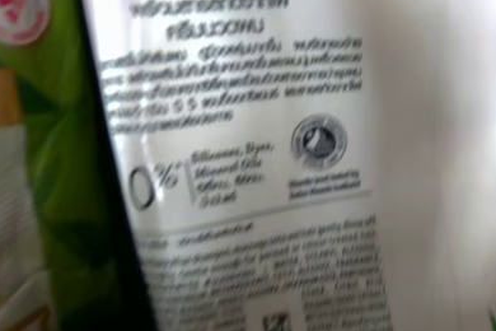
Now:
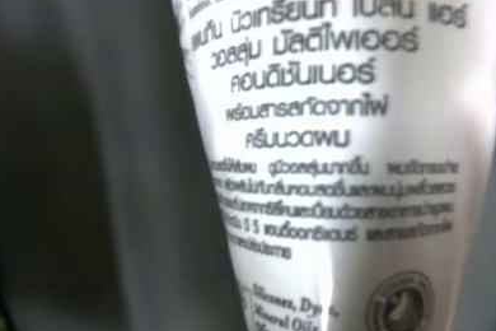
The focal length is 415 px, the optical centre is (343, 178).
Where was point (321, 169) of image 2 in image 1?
moved
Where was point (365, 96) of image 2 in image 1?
moved
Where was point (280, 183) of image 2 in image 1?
moved
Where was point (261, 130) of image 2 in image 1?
moved
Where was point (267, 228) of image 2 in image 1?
moved
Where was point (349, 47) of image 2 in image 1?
moved
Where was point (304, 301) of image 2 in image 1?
moved
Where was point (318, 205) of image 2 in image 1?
moved
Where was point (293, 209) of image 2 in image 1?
moved
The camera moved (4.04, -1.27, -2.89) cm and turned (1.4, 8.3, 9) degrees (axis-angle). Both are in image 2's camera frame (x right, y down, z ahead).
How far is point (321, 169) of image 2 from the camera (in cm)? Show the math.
Same point in image 1: it moved, so can't triangulate
Estimated depth ≈ 5.2 cm
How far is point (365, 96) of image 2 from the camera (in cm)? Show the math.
Same point in image 1: it moved, so can't triangulate
Estimated depth ≈ 5.0 cm
